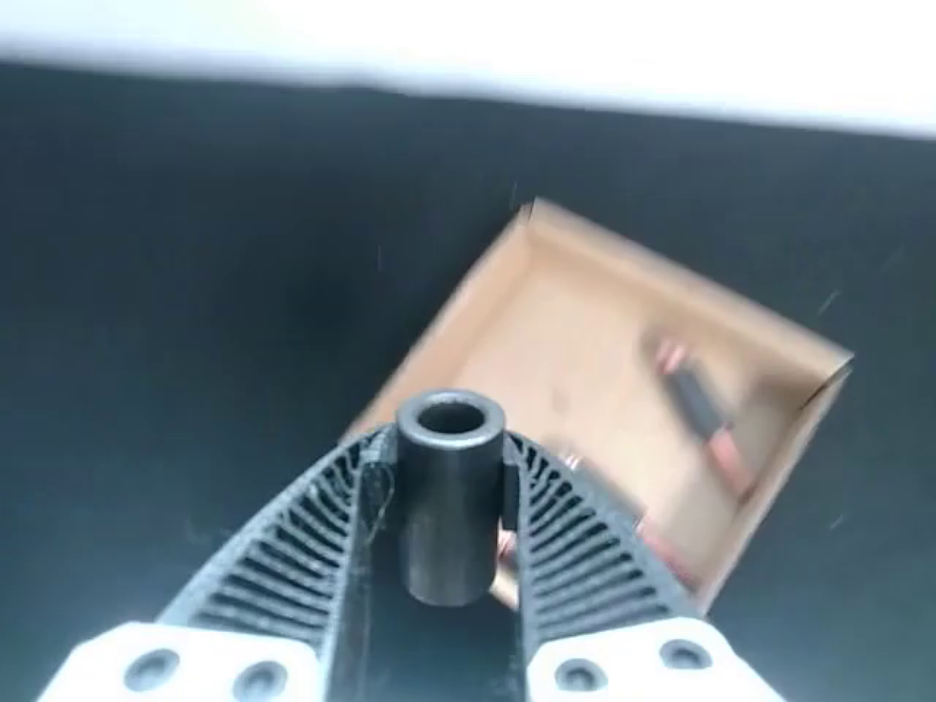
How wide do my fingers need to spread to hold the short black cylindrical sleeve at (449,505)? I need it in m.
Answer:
That'd be about 0.018 meters.
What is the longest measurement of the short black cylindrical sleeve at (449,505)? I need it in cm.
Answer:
I'd guess 4.3 centimeters.
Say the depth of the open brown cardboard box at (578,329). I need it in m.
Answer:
0.361 meters from the camera.
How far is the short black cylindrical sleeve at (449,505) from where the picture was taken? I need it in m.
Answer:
I'd estimate 0.121 meters.
